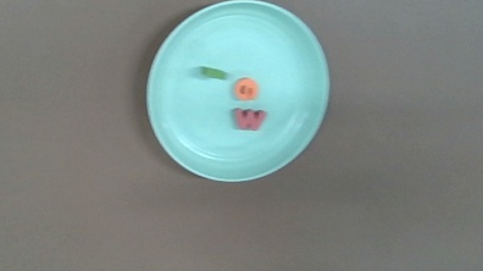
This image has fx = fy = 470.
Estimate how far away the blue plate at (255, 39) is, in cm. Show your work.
Real size ≈ 19.8 cm
Opposite edges: (238, 0), (238, 180)
Apparent size = 180 - 0 = 180 px
Distance from the camera = focal length · real size / apparent size = 470 · 19.8 / 180 = 51.7 cm
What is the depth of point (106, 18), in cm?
49.1
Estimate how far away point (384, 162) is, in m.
0.59
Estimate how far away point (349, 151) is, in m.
0.57
